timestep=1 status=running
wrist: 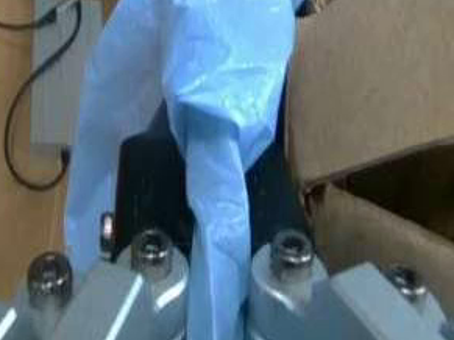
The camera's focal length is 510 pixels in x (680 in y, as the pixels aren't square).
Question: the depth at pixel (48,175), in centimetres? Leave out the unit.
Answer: 85.1

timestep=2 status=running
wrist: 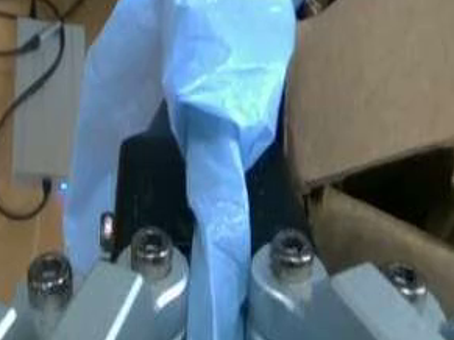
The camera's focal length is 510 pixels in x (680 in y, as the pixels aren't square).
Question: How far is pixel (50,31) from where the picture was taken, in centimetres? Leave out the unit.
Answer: 92.7

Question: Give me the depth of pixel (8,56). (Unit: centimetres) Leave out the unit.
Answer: 91.6

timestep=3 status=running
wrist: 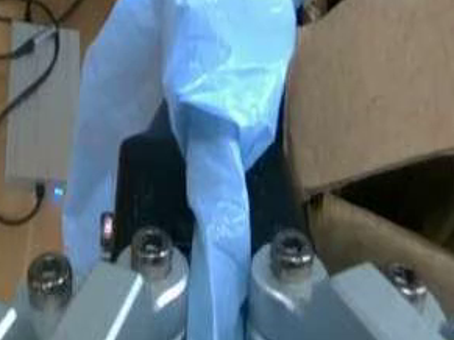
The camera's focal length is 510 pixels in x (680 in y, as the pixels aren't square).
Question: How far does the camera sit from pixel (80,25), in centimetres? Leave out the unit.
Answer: 101.5

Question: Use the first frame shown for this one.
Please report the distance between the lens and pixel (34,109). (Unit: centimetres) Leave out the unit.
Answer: 84.5

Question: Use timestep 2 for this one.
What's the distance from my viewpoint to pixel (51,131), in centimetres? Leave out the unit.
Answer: 86.9

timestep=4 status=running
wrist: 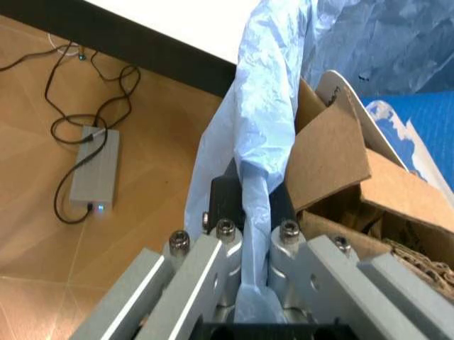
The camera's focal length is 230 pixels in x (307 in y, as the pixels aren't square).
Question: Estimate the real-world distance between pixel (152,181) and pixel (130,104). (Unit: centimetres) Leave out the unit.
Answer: 32.4

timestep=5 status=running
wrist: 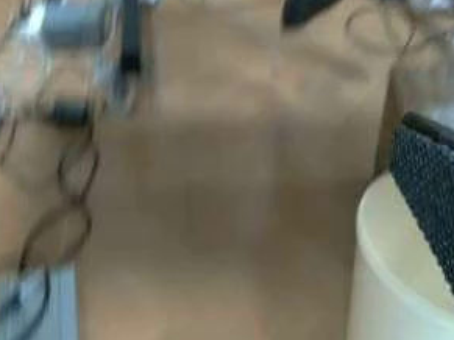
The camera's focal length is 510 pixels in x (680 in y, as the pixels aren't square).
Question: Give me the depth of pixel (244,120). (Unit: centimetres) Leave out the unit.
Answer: 127.9

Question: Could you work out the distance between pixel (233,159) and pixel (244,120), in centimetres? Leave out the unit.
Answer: 12.8

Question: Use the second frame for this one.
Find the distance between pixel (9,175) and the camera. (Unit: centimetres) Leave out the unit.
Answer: 84.4

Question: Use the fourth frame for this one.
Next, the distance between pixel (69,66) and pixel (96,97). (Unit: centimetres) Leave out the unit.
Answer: 17.7

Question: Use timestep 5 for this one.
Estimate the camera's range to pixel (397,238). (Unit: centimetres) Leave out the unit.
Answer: 77.9

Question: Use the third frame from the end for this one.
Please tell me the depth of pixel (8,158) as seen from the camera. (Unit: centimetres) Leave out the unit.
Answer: 82.1

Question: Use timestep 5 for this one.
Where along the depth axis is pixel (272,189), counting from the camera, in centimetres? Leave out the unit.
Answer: 112.1

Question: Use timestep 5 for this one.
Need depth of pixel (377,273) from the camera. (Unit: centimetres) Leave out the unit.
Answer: 64.2

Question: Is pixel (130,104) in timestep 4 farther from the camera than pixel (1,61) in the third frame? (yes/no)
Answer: Yes.

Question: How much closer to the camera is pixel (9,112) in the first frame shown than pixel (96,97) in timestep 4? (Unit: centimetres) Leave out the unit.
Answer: 16.8

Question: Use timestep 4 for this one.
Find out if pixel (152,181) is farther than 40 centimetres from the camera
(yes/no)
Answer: Yes.

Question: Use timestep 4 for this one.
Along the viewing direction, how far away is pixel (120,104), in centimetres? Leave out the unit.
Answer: 105.3

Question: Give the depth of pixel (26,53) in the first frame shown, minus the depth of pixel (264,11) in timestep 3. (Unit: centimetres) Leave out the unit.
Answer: 80.3

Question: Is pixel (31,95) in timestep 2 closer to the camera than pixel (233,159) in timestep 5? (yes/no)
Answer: Yes.

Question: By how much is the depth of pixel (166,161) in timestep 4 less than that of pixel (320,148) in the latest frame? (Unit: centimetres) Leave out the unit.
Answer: 20.3

